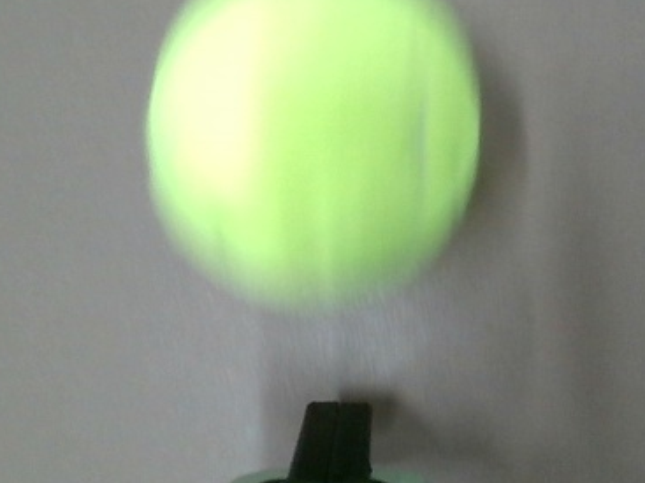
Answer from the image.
**Need depth of the spot at pixel 533,104 from the camera. No need to be exact.**
It's roughly 15 centimeters from the lens.

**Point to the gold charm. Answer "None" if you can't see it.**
None

**Locate the ball and estimate the distance from the camera (centimetres). Answer "None" if you can't see it.**
313,123, 13 centimeters

